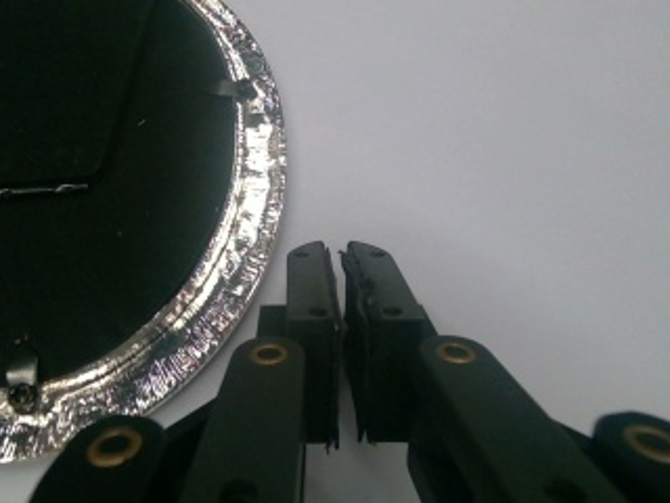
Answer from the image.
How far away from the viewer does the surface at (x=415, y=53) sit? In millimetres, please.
173 millimetres

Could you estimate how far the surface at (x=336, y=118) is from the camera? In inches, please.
6.0 inches

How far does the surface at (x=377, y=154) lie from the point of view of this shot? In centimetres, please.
14.7 centimetres

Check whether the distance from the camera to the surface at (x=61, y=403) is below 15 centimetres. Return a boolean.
True

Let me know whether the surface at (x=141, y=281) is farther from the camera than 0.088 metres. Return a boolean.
True

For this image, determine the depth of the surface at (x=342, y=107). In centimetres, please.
15.5 centimetres

